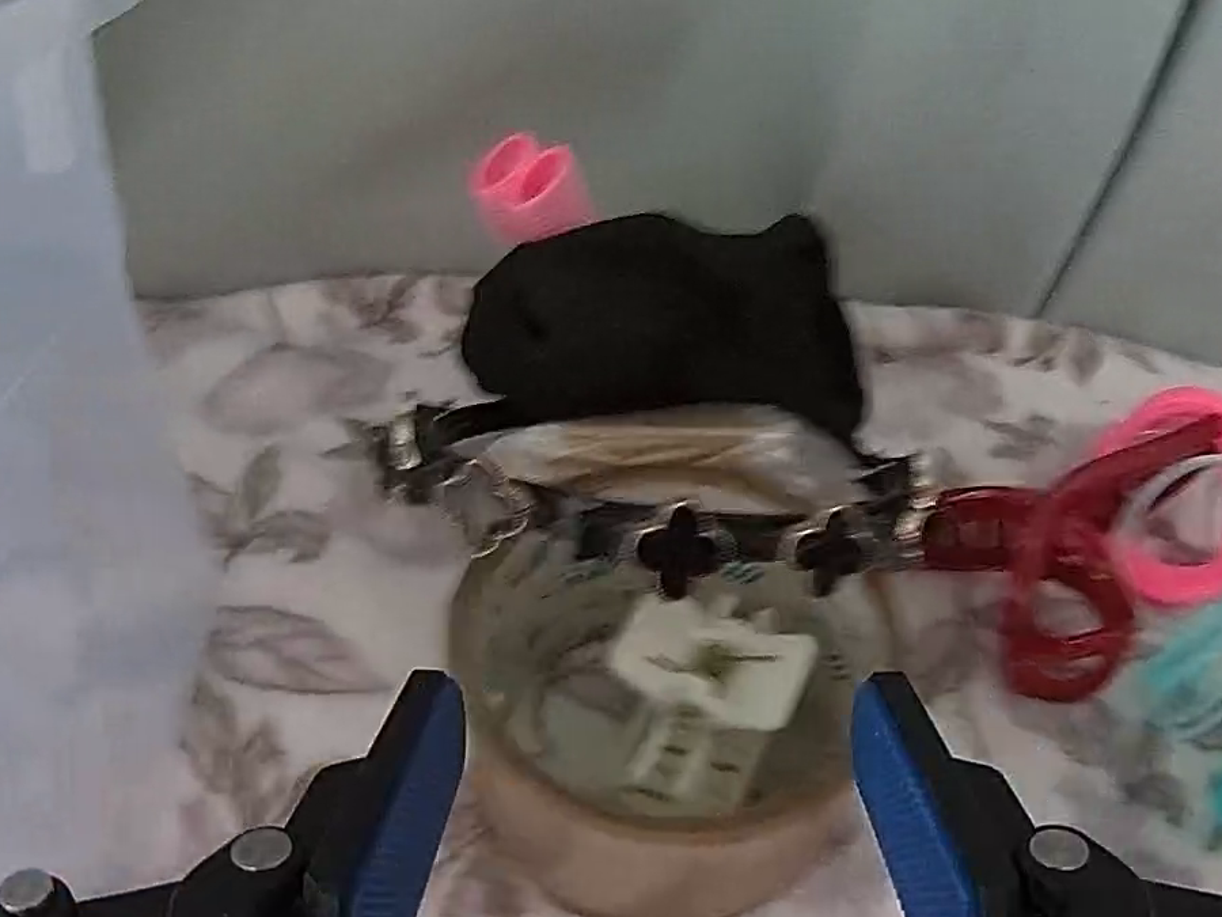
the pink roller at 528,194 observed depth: 196 mm
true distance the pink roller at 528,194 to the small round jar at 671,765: 137 mm
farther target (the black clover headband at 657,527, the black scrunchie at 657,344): the black scrunchie
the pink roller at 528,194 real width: 27 mm
